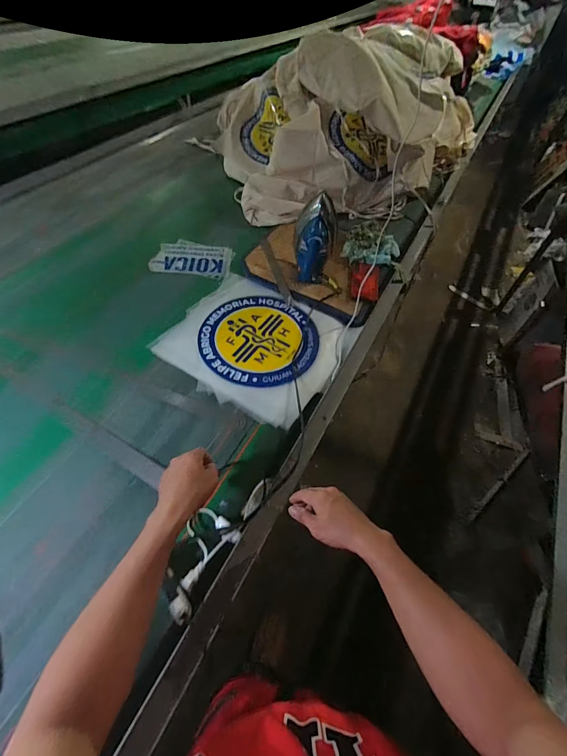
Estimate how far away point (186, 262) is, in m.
1.066
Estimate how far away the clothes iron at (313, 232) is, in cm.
92.7
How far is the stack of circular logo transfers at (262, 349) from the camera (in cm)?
88.4
